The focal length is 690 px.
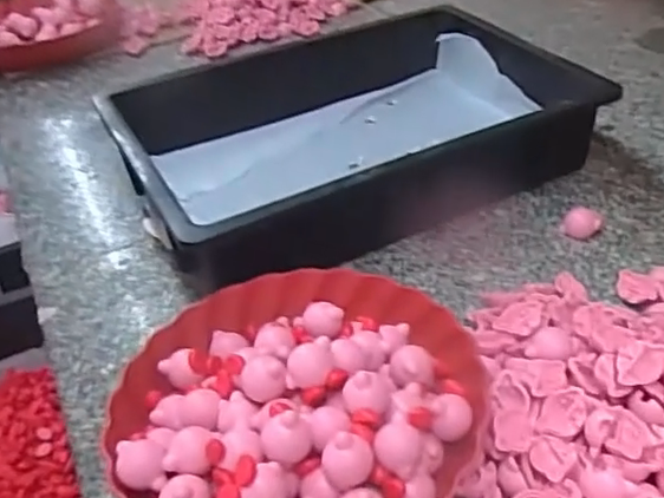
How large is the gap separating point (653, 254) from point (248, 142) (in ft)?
1.465

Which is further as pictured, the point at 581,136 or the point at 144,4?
the point at 144,4

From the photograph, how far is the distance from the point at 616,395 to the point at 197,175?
0.482m

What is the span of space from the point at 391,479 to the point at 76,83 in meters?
0.789

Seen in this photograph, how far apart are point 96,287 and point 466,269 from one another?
1.069 feet

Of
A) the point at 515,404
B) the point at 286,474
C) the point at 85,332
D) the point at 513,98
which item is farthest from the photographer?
the point at 513,98

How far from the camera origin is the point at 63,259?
0.668 m

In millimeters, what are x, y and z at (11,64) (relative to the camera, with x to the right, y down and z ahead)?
(-440, -254, 1012)

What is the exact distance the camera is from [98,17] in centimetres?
105.5

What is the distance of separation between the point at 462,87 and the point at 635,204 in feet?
0.946

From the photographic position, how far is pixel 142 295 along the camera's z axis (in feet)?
2.025

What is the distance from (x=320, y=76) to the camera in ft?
2.732

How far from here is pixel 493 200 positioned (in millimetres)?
672

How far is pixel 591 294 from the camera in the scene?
0.557 m

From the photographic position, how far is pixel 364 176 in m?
0.570

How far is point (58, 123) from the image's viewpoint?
88.4cm

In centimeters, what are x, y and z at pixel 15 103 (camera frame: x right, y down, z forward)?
(-40.3, -18.6, 93.8)

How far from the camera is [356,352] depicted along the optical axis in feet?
1.490

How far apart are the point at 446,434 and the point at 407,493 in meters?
0.048

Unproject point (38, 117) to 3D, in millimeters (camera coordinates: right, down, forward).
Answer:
(-361, -162, 903)

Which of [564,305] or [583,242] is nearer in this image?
[564,305]

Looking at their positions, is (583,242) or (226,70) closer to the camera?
(583,242)

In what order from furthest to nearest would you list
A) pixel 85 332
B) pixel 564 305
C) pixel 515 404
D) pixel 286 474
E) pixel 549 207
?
pixel 549 207 > pixel 85 332 > pixel 564 305 > pixel 515 404 > pixel 286 474
